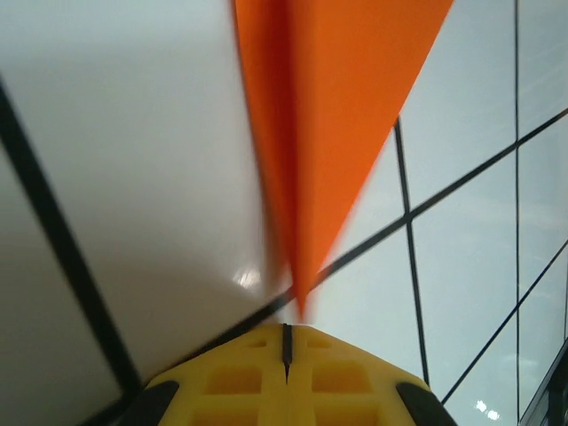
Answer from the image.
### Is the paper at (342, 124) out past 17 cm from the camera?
No

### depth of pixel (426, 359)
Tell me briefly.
Measured from the camera, pixel (426, 359) is 14.9 cm away.

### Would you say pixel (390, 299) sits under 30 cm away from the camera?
Yes

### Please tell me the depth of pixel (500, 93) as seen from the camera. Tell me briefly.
Seen from the camera, pixel (500, 93) lies at a depth of 16.1 cm.

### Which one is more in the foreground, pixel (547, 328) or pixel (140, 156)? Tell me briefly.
Between pixel (547, 328) and pixel (140, 156), the one that comes first in depth is pixel (140, 156).

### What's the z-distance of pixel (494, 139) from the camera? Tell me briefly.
Looking through the camera, pixel (494, 139) is about 16.3 cm away.

